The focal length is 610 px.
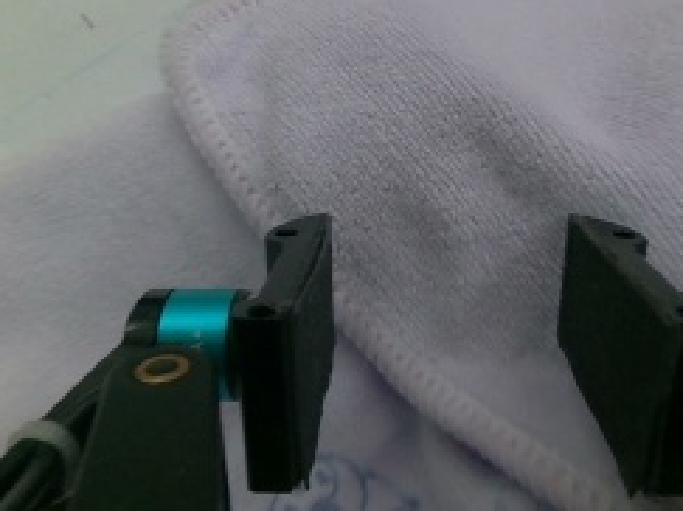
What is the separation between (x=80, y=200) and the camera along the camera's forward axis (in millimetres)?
141

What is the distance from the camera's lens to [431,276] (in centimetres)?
11.3

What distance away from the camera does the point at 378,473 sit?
0.362ft

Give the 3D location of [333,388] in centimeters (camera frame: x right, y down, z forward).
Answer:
(-0.1, 2.4, 11.0)

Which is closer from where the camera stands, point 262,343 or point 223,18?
point 262,343

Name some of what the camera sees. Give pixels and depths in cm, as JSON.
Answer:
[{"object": "towel", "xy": [524, 122], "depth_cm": 11.3}]

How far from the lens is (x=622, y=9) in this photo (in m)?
0.151

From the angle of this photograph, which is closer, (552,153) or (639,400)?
(639,400)

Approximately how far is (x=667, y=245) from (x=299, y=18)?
95mm

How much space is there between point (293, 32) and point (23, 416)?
96 millimetres

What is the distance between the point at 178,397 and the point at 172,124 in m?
0.089

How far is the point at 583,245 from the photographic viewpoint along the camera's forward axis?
9.2 centimetres

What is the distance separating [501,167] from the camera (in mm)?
113

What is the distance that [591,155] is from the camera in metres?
0.110

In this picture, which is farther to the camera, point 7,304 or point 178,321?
point 7,304

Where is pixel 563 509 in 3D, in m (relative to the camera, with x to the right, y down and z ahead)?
(0.034, 0.039, 0.092)

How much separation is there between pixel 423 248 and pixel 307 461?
47 millimetres

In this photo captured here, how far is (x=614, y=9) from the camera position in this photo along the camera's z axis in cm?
15.1
